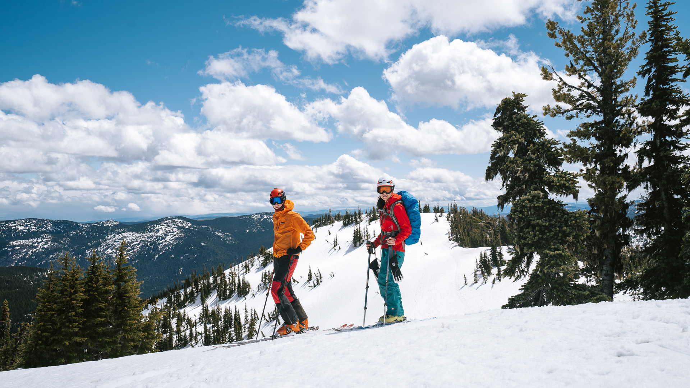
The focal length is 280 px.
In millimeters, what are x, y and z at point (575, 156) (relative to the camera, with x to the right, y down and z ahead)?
(9425, -1550, 11609)

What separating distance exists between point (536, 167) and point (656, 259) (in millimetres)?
5368

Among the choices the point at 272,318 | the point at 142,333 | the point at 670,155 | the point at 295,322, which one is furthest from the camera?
the point at 272,318

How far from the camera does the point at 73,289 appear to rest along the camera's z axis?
1596cm

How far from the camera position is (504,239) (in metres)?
52.8

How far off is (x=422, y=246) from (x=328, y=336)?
74.7m

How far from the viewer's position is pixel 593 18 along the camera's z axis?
1193cm

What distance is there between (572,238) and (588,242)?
1.71 meters

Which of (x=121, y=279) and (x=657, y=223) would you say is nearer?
(x=657, y=223)

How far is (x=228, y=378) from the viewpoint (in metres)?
3.79

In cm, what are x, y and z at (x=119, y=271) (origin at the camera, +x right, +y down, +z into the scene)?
(-1430, 492, 1803)

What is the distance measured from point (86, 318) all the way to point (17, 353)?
3411 cm

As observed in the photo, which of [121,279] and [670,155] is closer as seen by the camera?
[670,155]

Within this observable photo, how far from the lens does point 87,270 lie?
1664cm

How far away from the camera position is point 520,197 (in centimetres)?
1170

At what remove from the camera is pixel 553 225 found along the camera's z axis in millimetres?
11289

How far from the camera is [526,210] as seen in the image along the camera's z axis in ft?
37.5

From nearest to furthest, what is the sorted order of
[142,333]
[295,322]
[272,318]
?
[295,322] < [142,333] < [272,318]

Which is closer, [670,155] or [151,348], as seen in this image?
[670,155]

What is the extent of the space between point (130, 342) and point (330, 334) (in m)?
17.5

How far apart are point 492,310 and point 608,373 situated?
4.10 m

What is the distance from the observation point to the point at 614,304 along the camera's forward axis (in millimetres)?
5082

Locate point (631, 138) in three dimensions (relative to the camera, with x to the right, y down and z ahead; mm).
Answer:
(11047, -2126, 10945)
